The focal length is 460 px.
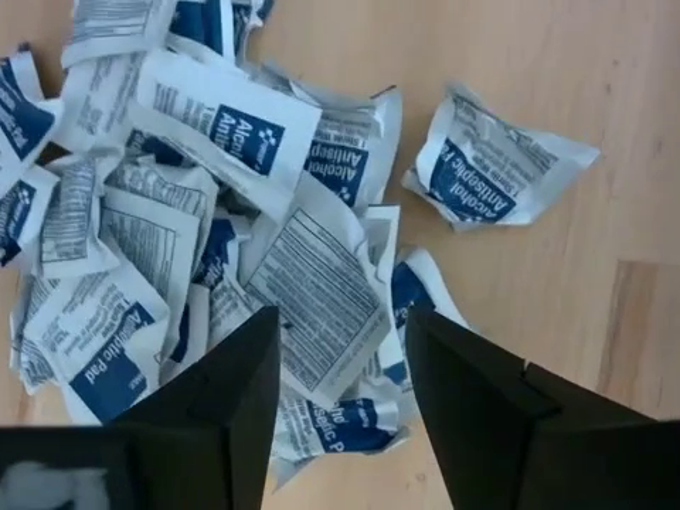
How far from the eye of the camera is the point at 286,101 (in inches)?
5.01

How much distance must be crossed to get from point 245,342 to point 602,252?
0.360 feet

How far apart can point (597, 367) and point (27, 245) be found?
173mm

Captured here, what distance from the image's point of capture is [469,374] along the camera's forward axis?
0.08 m

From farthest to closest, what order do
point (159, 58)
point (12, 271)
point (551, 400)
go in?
point (12, 271) → point (159, 58) → point (551, 400)

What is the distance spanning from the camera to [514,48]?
0.14 meters

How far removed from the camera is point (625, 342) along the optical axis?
0.14m

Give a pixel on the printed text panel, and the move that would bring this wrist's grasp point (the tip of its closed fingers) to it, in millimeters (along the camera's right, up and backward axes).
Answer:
(326, 289), offset (-7, 9, -15)

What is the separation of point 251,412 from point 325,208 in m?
0.07

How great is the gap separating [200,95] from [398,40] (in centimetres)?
6.3

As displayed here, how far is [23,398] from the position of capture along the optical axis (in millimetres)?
152

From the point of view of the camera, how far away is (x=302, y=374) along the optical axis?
4.97 inches

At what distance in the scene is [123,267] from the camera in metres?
0.13

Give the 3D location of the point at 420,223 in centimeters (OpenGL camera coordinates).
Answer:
(2.4, 1.0, -14.2)

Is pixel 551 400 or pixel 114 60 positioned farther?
pixel 114 60

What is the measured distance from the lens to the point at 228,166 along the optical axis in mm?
125

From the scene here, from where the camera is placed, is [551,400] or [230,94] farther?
[230,94]

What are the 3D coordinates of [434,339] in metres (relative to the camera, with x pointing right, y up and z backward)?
(0.018, -0.016, -0.090)
